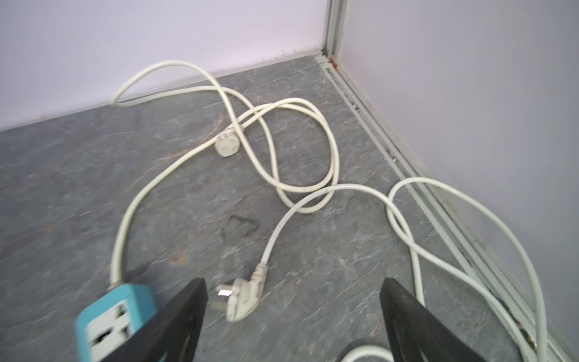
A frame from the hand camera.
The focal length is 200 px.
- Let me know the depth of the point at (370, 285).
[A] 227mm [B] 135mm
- [A] 227mm
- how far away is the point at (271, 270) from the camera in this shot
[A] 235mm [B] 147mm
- [A] 235mm
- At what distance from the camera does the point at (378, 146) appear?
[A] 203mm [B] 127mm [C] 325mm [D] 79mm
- [C] 325mm
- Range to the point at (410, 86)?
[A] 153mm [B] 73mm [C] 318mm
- [C] 318mm
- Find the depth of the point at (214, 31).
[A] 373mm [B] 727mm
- [A] 373mm
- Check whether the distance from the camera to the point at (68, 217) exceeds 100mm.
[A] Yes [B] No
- [A] Yes
